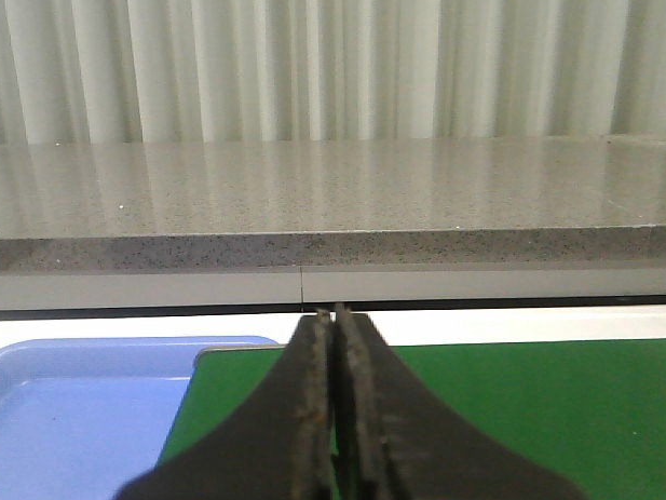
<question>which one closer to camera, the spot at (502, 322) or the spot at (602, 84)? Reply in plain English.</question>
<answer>The spot at (502, 322), I think.</answer>
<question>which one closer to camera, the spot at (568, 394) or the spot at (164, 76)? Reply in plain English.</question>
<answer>The spot at (568, 394), I think.</answer>
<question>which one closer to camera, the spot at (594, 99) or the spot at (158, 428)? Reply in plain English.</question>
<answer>The spot at (158, 428), I think.</answer>
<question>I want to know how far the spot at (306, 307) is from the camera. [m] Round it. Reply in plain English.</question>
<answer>Somewhere near 0.61 m.</answer>
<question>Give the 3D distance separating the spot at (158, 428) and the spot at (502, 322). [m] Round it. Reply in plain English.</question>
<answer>Roughly 0.36 m.</answer>
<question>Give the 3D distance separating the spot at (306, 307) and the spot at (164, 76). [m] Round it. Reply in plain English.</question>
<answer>Looks like 0.69 m.</answer>
